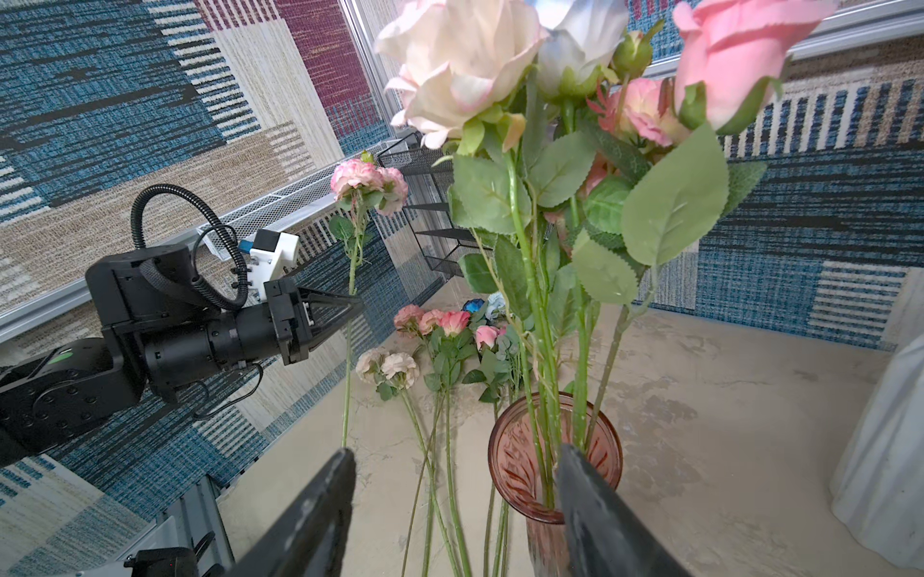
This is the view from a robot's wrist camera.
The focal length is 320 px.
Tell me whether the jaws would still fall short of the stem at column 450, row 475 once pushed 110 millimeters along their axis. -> Yes
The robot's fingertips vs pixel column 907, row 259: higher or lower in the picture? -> The robot's fingertips are lower in the picture.
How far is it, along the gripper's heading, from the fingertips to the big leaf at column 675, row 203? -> 0.106 meters.
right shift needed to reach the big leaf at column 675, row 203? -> Yes
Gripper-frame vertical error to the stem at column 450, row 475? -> You'd move 0.369 meters down.
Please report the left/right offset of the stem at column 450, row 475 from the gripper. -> Maybe 0.012 meters left.
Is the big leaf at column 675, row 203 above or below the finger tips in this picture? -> In the picture, the big leaf at column 675, row 203 is above the finger tips.
